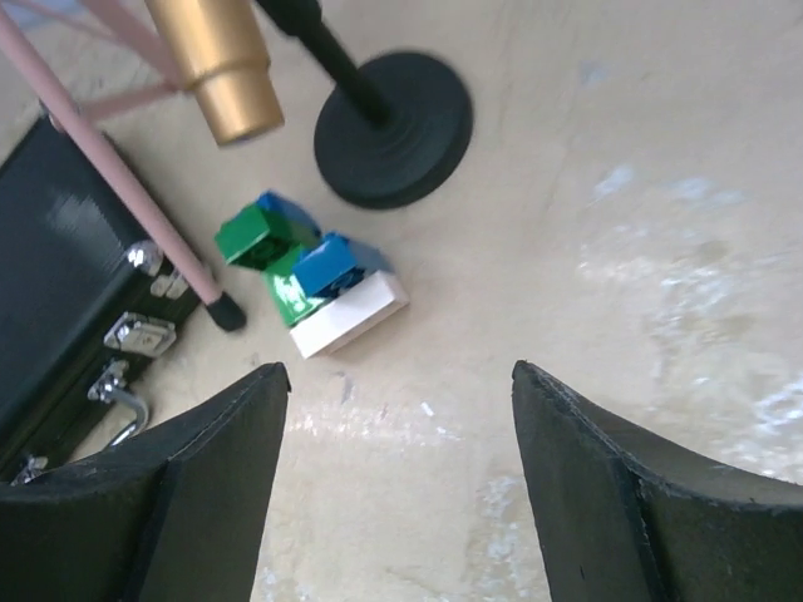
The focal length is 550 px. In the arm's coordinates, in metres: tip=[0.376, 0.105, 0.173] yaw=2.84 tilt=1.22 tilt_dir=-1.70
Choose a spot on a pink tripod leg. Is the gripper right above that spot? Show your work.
Pink tripod leg: at (8, 31)
Spot straight below the gripper: (521, 458)
Gap right in the picture ≈ -0.190 m
Gap up in the picture ≈ 0.191 m
Picture right, in the arm's axes = (cos(yaw), sin(yaw)) = (cos(2.84), sin(2.84)) = (-0.955, 0.297)
Picture up, in the arm's axes = (-sin(yaw), cos(yaw)) = (-0.297, -0.955)
Move = gap right × picture right + gap up × picture up = -0.190 × (-0.955, 0.297) + 0.191 × (-0.297, -0.955) = (0.125, -0.239) m
Goal = tip + move = (0.376, 0.105) + (0.125, -0.239) = (0.501, -0.134) m
Distance to move = √(0.125² + (-0.239)²) = 0.270 m
Lined up (within 0.02 m)? 0.270 ≥ 0.02, so no
